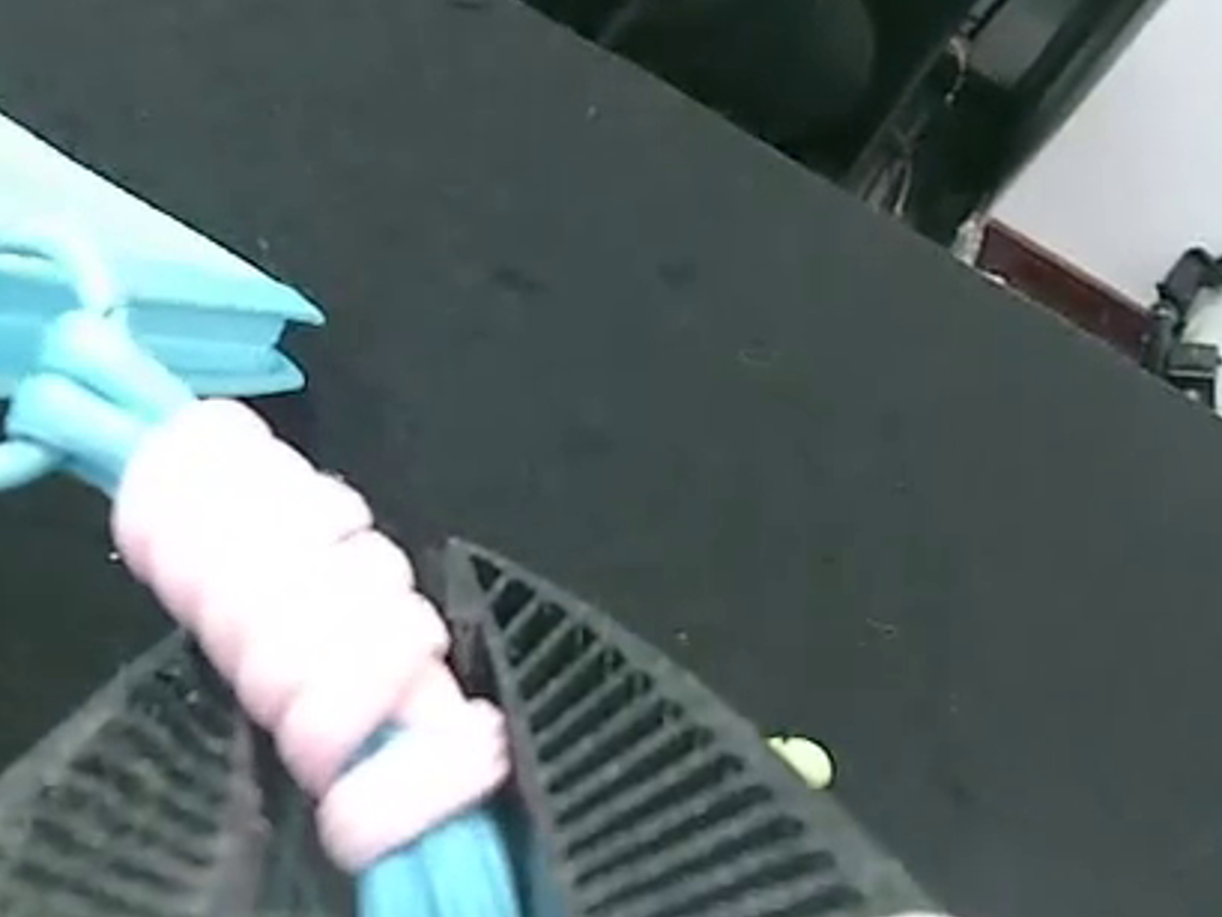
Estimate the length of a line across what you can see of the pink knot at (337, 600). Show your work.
Physical size ≈ 1.7 cm
Opposite edges: (229, 677), (403, 555)
Apparent size = √((403 - 229)² + (677 - 555)²) = 213 px
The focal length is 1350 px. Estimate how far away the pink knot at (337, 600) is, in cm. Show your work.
Depth = focal length × physical size / apparent size = 1350 × 1.7 / 213 = 10.8 cm
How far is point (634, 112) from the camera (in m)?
0.42
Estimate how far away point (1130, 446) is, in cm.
39.3
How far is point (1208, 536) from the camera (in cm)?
38.0
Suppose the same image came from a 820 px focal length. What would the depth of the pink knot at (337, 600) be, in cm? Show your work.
Depth = focal length × physical size / apparent size = 820 × 1.7 / 213 = 6.5 cm
